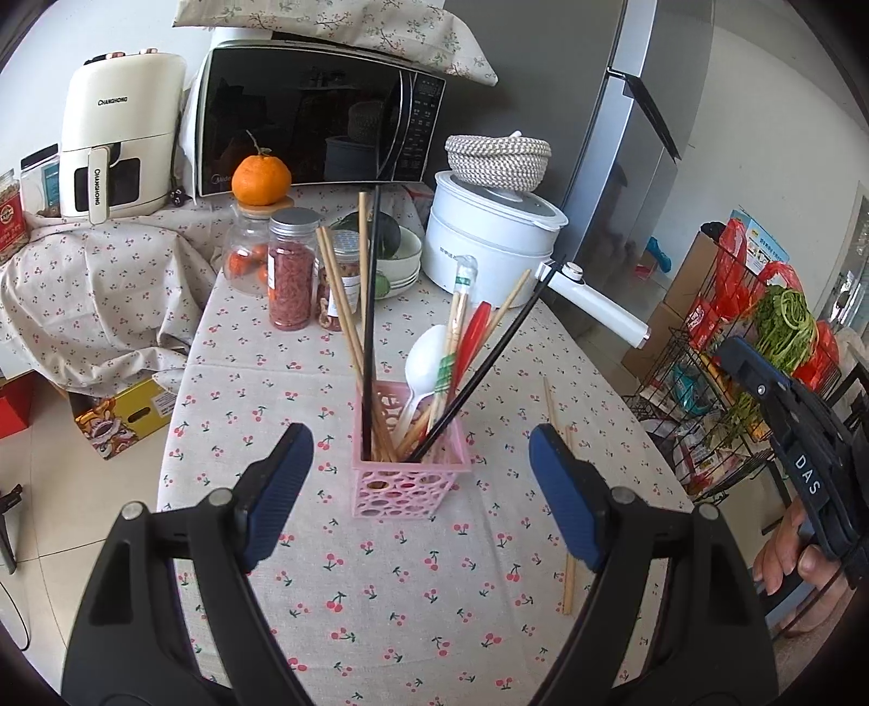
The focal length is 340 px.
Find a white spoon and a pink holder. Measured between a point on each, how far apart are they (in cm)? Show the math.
White spoon: pixel (423, 359), depth ~ 23.8 cm
Pink holder: pixel (396, 491), depth ~ 22.3 cm
Offset across the image ~ 9.7 cm
Depth offset = 23.8 - 22.3 = 1.5 cm
Total distance = sqrt(offset across the image**2 + depth offset**2) = sqrt(9.7**2 + 1.5**2) = 9.8 cm
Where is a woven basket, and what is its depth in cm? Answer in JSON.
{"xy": [496, 163], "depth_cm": 44.0}
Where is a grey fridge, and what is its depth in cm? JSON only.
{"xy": [611, 96], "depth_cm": 43.6}
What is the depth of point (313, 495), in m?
0.257
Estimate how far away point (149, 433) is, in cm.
50.6
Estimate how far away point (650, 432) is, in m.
0.518
